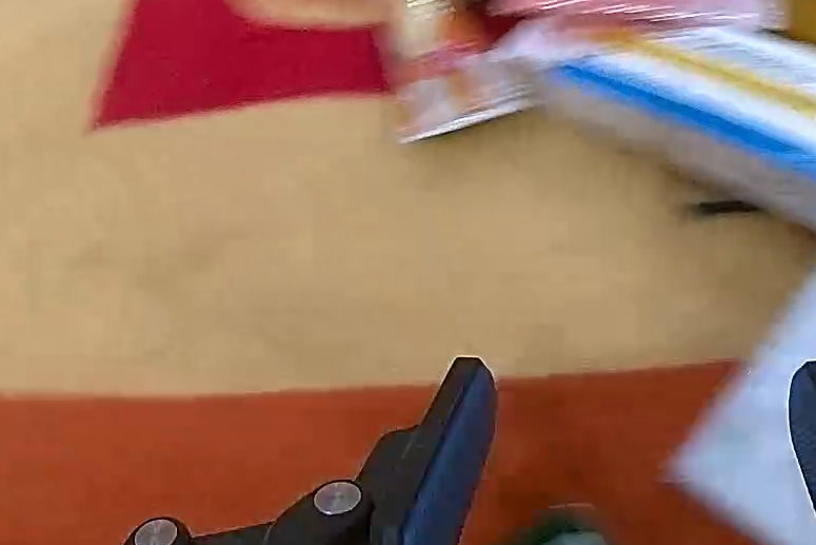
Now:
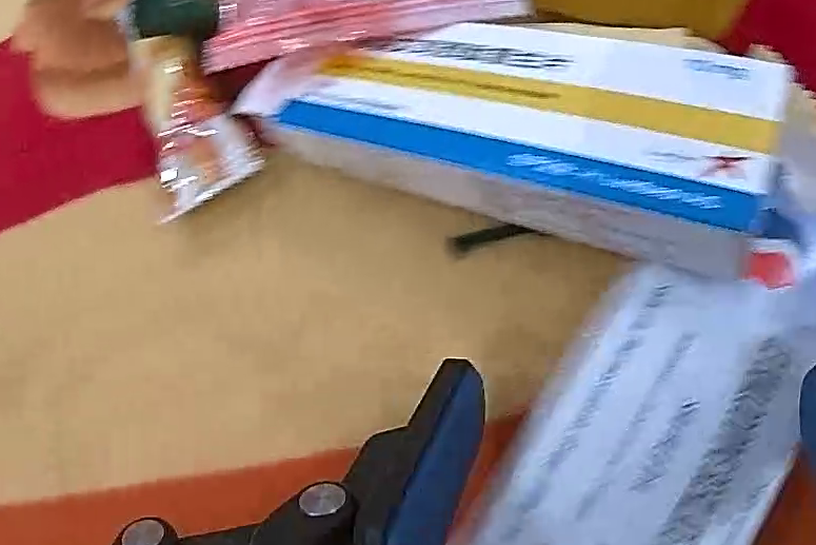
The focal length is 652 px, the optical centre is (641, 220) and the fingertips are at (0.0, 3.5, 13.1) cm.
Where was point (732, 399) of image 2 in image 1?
out of view
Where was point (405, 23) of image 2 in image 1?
[678, 15]
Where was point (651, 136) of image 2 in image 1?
out of view
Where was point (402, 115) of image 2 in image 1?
[682, 93]
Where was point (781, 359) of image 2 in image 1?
out of view
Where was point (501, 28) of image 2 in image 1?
[757, 37]
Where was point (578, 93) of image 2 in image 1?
out of view
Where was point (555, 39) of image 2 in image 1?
[804, 56]
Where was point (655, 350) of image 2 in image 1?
out of view
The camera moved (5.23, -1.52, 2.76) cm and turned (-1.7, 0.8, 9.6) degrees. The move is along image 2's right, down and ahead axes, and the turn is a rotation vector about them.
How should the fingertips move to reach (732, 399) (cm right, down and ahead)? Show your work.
Same point in image 1: out of view, so can't triangulate
Depth by eye ≈ 12.4 cm
Right of the camera = (x - centre x) * depth / focal length = (732 - 641) * 12.4 / 652 = 1.7 cm
Down from the camera = (y - centre y) * depth / focal length = (399 - 220) * 12.4 / 652 = 3.4 cm
From the fingertips = (right, down, depth) - fingertips = (1.7, 3.4, 12.4) - (0.0, 3.5, 13.1) = (1.7, -0.1, -0.7) cm
Between the fingers? yes
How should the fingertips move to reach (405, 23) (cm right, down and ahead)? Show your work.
Same point in image 1: (678, 15)
Lens distortion: too large to triangulate
Depth by eye ≈ 14.1 cm
Right of the camera ≈ -5.5 cm
Down from the camera ≈ -4.6 cm
From the fingertips = (right, down, depth) - fingertips = (-5.5, -4.6, 14.1) - (0.0, 3.5, 13.1) = (-5.5, -8.1, 1.0) cm
Between the fingers? no
